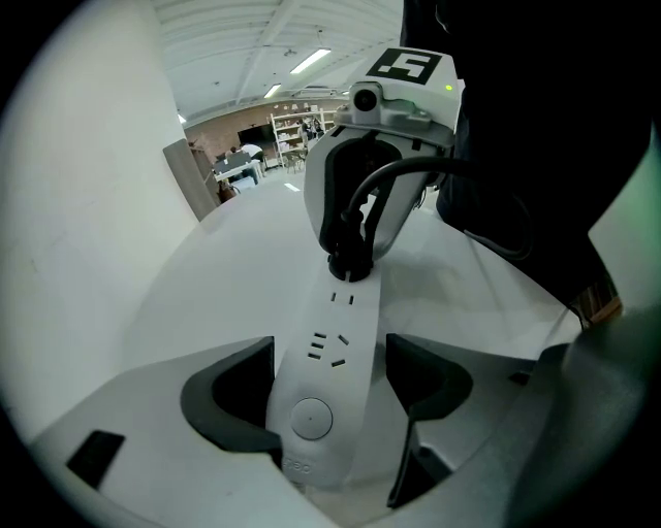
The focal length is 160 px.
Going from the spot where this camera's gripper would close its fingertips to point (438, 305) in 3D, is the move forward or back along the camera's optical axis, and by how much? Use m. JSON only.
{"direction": "forward", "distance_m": 0.025}

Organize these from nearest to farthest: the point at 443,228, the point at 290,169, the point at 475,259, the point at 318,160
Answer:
the point at 318,160, the point at 475,259, the point at 443,228, the point at 290,169

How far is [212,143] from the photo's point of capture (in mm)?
2819

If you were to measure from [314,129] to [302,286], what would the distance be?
4322mm

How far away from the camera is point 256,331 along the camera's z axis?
0.137 m

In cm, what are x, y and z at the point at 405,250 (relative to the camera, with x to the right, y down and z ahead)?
(9.6, -1.4, 19.1)

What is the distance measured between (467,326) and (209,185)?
124.5 cm

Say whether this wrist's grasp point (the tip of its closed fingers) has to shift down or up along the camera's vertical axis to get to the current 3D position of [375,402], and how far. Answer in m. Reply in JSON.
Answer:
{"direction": "down", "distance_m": 0.051}

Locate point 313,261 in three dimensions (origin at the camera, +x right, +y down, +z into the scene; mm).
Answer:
(-23, 1, 196)

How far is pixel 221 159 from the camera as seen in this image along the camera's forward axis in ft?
8.291

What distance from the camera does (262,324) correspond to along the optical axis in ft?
0.467

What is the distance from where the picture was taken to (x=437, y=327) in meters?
0.121

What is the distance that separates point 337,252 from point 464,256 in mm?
188

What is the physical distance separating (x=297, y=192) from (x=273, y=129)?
4.501 m

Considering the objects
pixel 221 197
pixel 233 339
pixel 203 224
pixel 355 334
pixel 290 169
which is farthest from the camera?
pixel 290 169

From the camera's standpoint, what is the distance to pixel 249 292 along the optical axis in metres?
0.171

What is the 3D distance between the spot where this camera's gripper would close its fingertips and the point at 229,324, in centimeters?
12.4

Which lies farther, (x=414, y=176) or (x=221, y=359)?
(x=414, y=176)

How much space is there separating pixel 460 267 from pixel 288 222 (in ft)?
0.895

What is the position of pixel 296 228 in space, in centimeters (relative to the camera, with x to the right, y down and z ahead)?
(-5.8, -5.4, 25.3)

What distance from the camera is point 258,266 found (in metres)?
0.200

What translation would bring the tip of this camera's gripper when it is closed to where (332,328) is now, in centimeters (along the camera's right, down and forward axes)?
(-0.8, -1.7, -3.2)

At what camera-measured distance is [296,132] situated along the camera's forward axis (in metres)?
3.270

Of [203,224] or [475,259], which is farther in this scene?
[203,224]

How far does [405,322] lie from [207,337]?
20.6cm

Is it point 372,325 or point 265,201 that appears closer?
point 372,325

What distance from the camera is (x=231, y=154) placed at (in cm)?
229.4
